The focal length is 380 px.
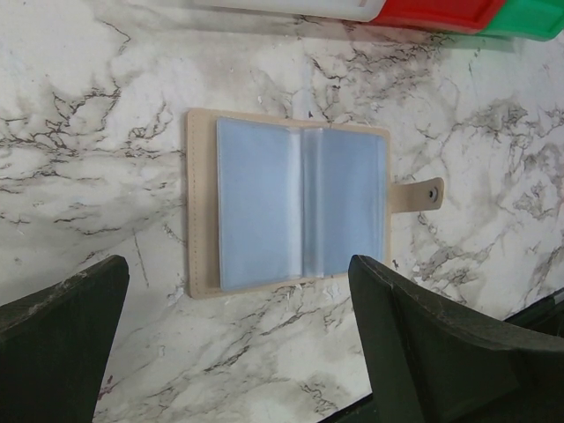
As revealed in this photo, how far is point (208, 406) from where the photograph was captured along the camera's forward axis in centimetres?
21.6

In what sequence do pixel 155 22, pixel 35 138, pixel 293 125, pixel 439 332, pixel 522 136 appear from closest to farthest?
pixel 439 332 < pixel 35 138 < pixel 155 22 < pixel 293 125 < pixel 522 136

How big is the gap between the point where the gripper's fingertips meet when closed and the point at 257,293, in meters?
0.090

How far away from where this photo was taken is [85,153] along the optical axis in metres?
0.177

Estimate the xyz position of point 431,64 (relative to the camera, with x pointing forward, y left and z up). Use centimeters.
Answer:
(32.3, -12.3, 12.1)

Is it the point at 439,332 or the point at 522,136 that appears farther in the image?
the point at 522,136

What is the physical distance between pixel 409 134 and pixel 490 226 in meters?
0.144

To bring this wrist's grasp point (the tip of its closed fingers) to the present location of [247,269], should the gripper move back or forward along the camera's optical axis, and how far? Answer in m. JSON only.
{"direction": "forward", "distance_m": 0.076}

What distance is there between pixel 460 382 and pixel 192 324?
0.533 feet

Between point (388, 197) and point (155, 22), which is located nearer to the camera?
point (155, 22)

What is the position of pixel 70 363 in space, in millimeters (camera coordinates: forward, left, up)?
(97, 57, -41)

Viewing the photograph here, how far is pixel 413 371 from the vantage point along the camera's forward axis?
93 mm

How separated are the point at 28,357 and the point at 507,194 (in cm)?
42.7

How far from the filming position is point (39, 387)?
0.271 feet

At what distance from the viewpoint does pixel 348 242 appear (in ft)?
0.842

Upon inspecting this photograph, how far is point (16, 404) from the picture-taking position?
7.4cm

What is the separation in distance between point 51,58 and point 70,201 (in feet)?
0.216

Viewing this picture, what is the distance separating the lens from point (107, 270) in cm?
12.3

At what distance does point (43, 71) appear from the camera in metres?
0.166

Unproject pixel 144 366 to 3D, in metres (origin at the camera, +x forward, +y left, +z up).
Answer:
(0.194, 0.073, -0.081)

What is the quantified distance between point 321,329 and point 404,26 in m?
0.236

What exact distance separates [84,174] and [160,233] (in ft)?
0.157

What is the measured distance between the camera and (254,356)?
0.232 meters

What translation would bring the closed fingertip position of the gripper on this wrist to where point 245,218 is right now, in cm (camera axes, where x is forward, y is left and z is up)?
(7.5, 0.5, 1.7)

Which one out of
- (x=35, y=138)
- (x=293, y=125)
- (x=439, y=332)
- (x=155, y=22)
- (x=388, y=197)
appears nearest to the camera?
(x=439, y=332)

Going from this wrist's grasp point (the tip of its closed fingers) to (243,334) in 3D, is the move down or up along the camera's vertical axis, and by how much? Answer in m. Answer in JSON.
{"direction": "down", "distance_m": 0.053}

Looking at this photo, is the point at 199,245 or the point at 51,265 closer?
the point at 51,265
